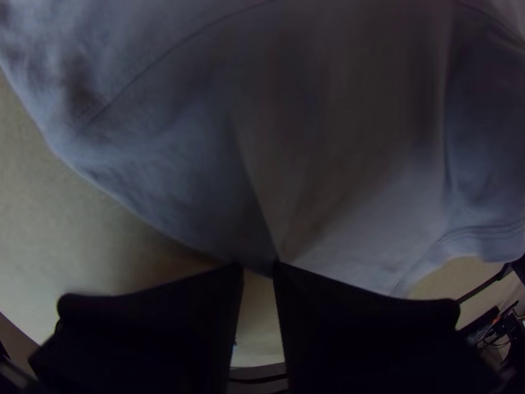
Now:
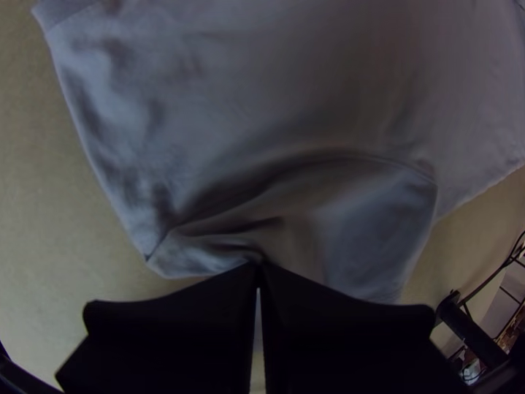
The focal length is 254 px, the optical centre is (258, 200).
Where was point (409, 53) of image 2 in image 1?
out of view
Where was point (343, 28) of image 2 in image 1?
out of view
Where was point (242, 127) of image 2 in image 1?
out of view
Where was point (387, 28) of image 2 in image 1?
out of view
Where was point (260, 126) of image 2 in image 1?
out of view
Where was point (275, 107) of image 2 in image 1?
out of view
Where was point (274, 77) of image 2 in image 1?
out of view
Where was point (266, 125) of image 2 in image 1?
out of view
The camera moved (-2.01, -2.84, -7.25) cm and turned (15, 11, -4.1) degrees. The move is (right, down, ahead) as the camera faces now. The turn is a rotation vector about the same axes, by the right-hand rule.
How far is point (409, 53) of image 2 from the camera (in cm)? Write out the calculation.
In image 1: out of view, so can't triangulate
Estimated depth ≈ 12.7 cm
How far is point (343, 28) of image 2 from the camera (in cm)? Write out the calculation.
In image 1: out of view, so can't triangulate
Estimated depth ≈ 11.3 cm
